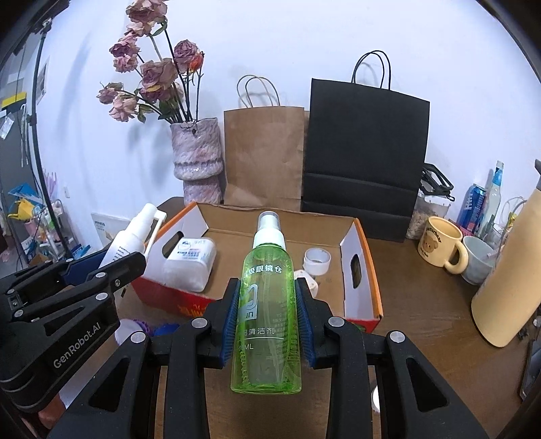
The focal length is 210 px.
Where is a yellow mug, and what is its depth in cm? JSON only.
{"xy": [442, 236], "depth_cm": 30.1}
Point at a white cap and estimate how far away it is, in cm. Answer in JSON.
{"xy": [139, 226], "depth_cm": 14.7}
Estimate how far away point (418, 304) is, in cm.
25.5
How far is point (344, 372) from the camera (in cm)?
4.9
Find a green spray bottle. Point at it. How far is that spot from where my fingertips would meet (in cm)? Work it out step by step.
Where the fingertips would meet: pixel (269, 286), depth ≈ 12.9 cm
Green spray bottle: pixel (265, 355), depth ≈ 7.4 cm
Ahead = object depth - fingertip depth = 7.4 - 12.9 = -5.5 cm
Right of the fingertips ≈ -0.2 cm
Down from the fingertips ≈ 1.6 cm
Distance = sqrt(ahead^2 + right^2 + down^2) = sqrt((-5.5)^2 + (-0.2)^2 + 1.6^2) = 5.7 cm
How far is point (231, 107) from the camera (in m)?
0.471
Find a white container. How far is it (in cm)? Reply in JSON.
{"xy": [188, 265], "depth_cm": 26.1}
